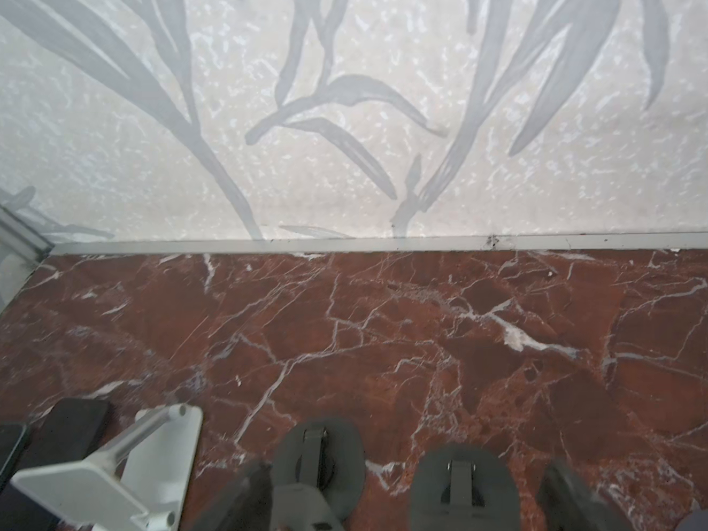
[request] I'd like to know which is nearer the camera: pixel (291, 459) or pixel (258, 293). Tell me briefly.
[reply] Pixel (291, 459) is in front.
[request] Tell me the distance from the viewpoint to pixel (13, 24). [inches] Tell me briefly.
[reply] The camera is 14.7 inches from pixel (13, 24).
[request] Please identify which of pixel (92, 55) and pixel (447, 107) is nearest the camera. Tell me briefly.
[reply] Pixel (447, 107) is nearer the lens.
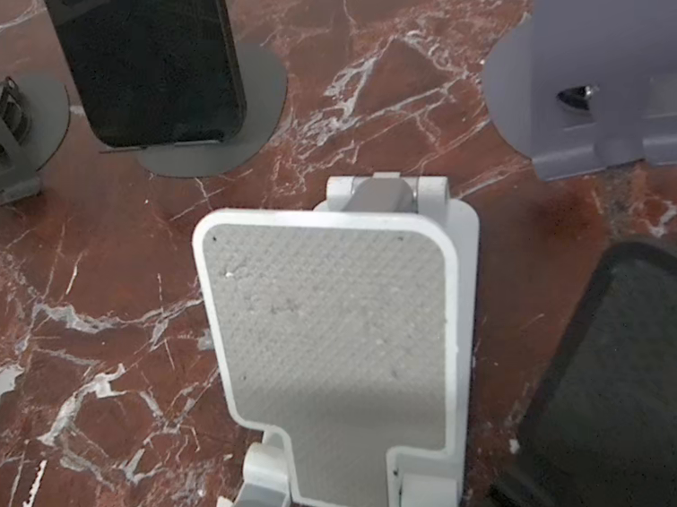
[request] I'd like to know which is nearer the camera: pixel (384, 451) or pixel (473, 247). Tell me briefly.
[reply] Pixel (384, 451) is in front.
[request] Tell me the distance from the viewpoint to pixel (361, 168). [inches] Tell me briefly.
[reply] The camera is 10.5 inches from pixel (361, 168).
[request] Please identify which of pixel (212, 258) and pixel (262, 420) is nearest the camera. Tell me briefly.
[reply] Pixel (212, 258) is nearer the lens.
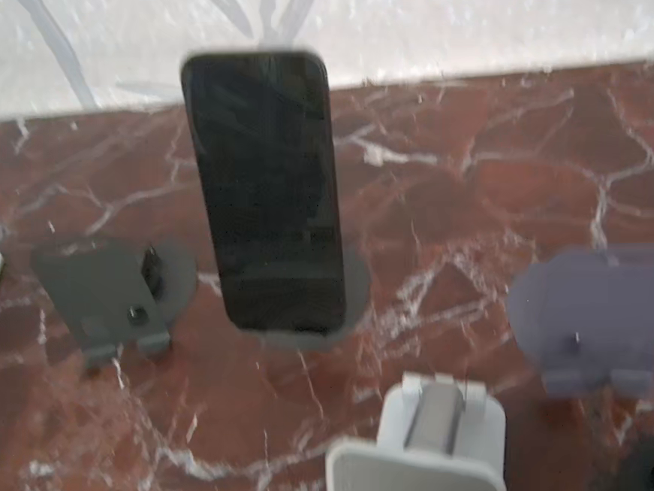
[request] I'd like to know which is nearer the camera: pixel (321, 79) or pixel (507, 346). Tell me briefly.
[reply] Pixel (321, 79) is in front.
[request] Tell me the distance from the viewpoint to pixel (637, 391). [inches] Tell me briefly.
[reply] The camera is 10.4 inches from pixel (637, 391).
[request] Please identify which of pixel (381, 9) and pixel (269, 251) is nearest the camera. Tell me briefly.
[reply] Pixel (269, 251) is nearer the lens.
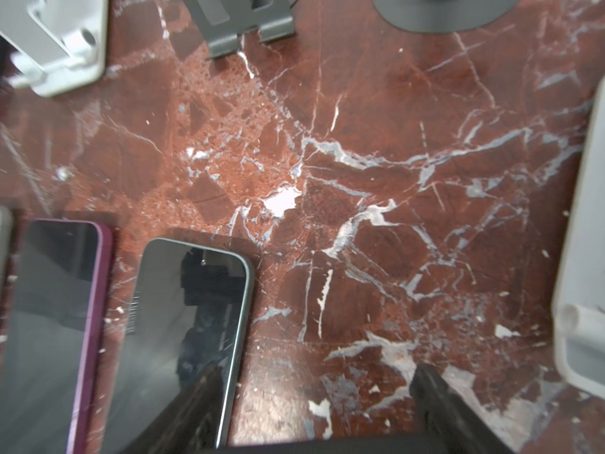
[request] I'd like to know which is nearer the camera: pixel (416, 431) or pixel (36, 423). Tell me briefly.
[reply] Pixel (416, 431) is in front.
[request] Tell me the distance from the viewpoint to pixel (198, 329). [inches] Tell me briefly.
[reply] The camera is 5.5 inches from pixel (198, 329).
